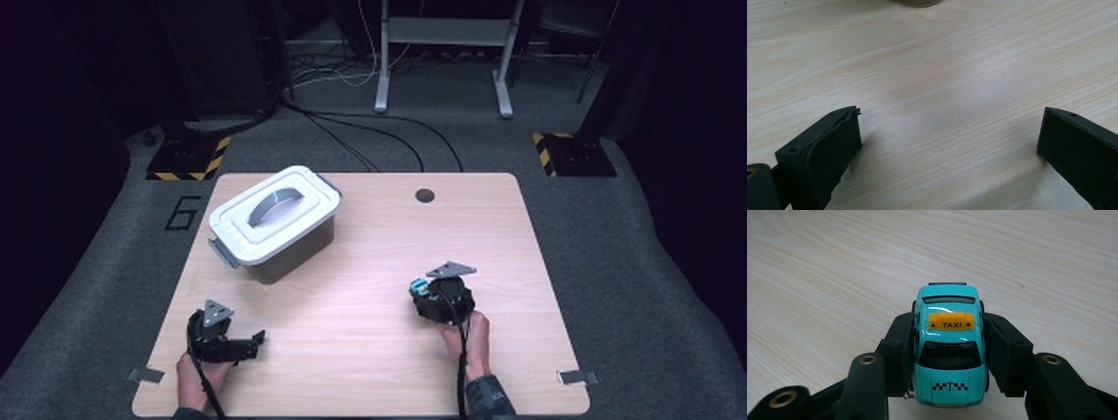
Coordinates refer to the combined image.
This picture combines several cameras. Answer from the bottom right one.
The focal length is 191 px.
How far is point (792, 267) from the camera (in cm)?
18.7
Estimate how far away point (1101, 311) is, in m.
0.153
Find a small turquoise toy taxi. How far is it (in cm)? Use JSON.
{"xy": [949, 345], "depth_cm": 8.0}
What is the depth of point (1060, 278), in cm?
16.9
